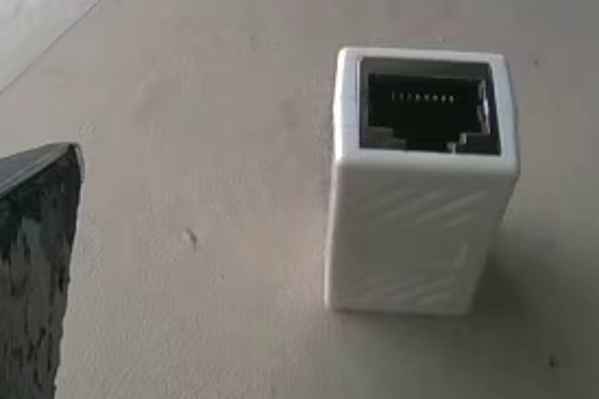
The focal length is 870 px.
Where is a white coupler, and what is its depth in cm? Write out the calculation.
Position in the image: (423, 175)
Endpoints: (331, 177), (514, 186)
Size in the image = sqrt((514 - 331)**2 + (186 - 177)**2) = 183 px
Actual size ~ 2.1 cm
Distance from the camera = focal length * actual size / size in the image = 870 * 2.1 / 183 = 10.0 cm
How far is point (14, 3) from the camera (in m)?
0.173
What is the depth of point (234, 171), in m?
0.143
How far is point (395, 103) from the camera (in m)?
0.111
